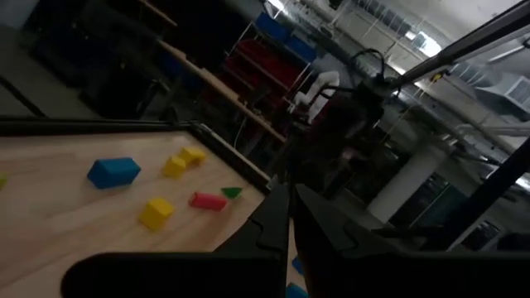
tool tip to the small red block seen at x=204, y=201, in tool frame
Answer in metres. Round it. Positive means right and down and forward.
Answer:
-0.12, 0.19, 0.33
